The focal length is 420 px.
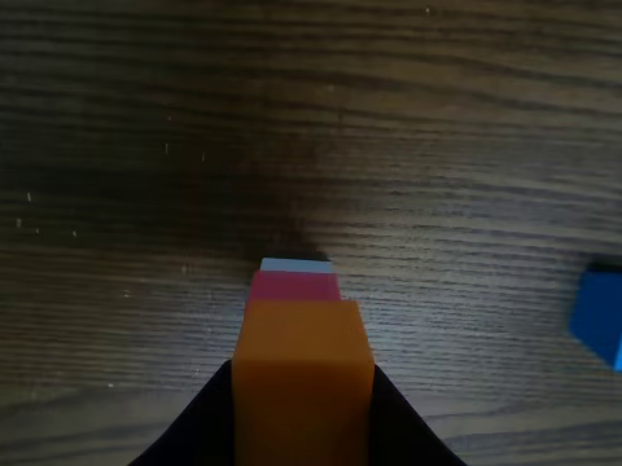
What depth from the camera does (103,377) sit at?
16.7 cm

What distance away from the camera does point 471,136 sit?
14.7cm

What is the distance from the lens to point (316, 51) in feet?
0.451

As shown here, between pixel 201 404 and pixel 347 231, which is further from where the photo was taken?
pixel 347 231

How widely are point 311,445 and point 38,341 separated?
5.37 inches

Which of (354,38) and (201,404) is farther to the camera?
(354,38)

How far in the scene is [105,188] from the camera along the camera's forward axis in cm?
14.7

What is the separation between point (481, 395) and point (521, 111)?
0.369 ft

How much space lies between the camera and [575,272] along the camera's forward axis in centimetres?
16.2

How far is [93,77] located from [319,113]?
0.076 metres

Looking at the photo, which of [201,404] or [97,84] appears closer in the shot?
[201,404]

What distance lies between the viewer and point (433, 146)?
0.147 meters

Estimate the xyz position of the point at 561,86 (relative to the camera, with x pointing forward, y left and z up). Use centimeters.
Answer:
(14.3, -8.4, 5.0)

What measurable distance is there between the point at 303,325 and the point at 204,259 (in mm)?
79

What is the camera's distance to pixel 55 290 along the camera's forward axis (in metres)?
0.156

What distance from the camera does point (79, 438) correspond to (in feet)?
0.571

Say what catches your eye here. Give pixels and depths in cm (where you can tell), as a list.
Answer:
- pale grey cube (296, 267)
- orange cube (305, 366): 7.6 cm

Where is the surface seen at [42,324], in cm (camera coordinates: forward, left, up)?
(16.0, 10.5, -3.6)
